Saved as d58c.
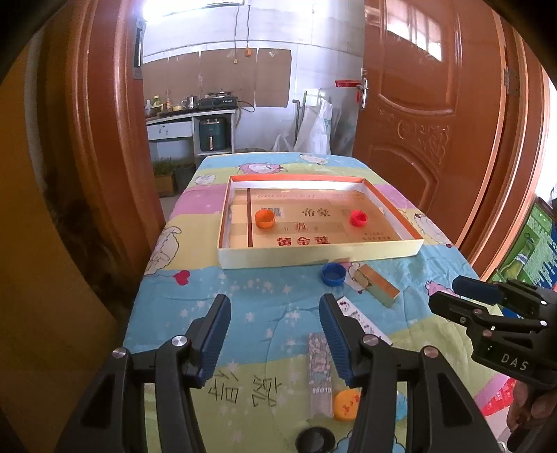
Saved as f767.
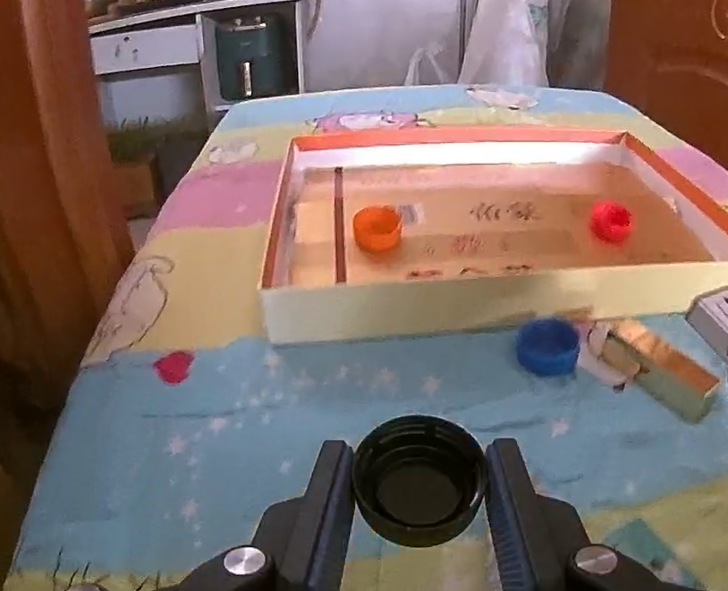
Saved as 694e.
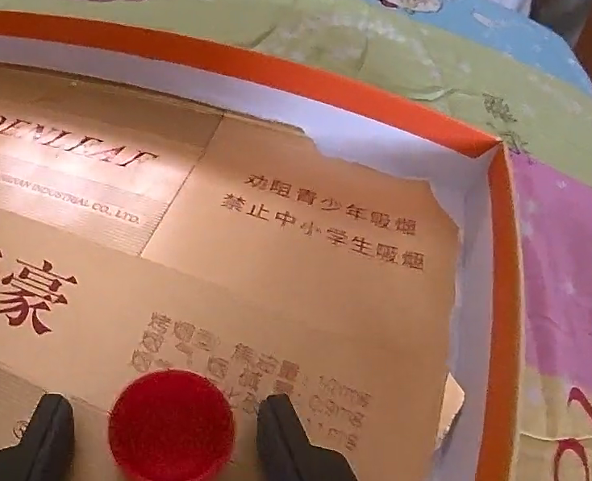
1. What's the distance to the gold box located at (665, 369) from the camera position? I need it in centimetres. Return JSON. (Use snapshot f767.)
{"value_cm": 22.0}
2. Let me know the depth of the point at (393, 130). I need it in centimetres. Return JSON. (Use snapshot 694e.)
{"value_cm": 19.2}
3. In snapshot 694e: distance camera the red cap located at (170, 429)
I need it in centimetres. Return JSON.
{"value_cm": 10.9}
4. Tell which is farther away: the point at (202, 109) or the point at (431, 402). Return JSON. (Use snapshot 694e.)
{"value": "point at (202, 109)"}
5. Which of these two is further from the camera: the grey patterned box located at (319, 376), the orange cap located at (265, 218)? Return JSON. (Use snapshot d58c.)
{"value": "orange cap"}
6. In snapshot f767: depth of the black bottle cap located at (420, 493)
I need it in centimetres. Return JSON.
{"value_cm": 11.7}
